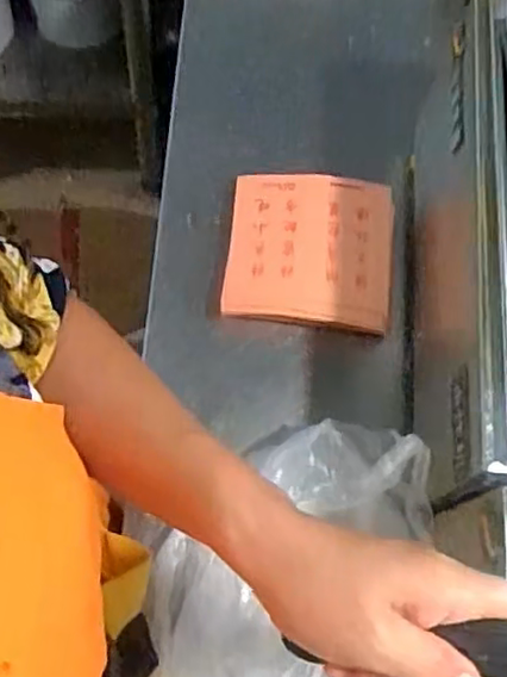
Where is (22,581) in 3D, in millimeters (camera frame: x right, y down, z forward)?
(-94, 98, 302)

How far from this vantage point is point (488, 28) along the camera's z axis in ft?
1.890

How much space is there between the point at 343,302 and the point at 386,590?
362 mm

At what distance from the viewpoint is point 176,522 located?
1.209ft

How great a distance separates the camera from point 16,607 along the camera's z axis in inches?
11.68

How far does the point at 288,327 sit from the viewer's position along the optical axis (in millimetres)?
670

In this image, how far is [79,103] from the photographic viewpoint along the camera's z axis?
1.385m

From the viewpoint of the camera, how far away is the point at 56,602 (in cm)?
32.8

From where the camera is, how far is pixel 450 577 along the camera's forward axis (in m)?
0.319

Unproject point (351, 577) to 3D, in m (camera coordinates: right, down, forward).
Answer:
(0.039, 0.098, 0.314)

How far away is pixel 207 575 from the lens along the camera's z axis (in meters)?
0.573

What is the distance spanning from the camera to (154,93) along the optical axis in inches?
53.17

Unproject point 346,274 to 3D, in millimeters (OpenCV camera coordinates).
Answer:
(77, -53, 661)
